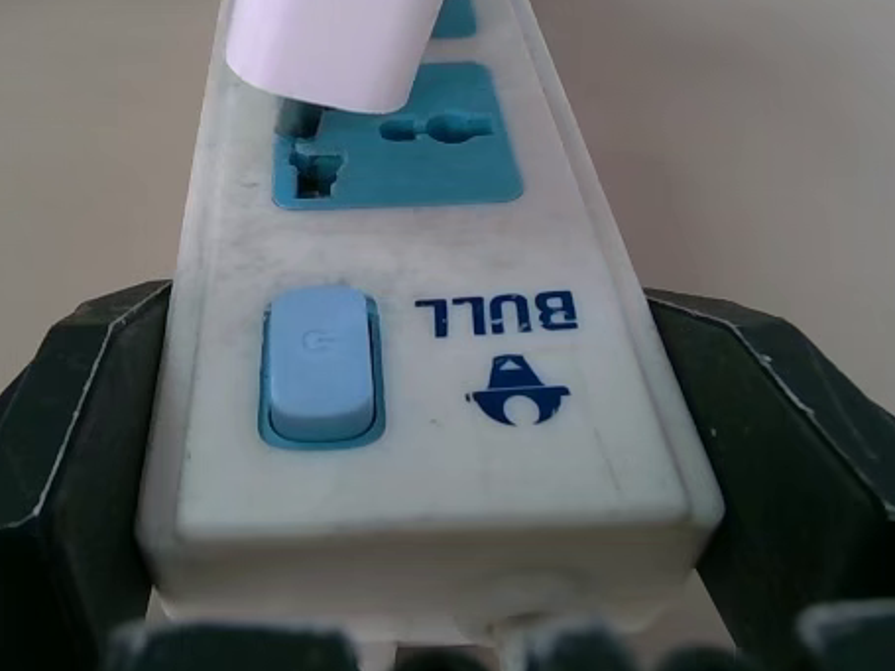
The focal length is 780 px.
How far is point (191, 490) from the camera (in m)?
0.071
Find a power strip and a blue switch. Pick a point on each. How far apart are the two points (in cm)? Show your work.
Power strip: pixel (421, 435), depth ≈ 7.5 cm
Blue switch: pixel (317, 345), depth ≈ 7.9 cm
Offset across the image ≈ 1.3 cm
Depth offset = 7.9 - 7.5 = 0.4 cm
Total distance = √(offset across the image² + depth offset²) = √(1.3² + 0.4²) = 1.4 cm
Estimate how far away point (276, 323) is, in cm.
8.1
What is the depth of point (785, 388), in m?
0.066
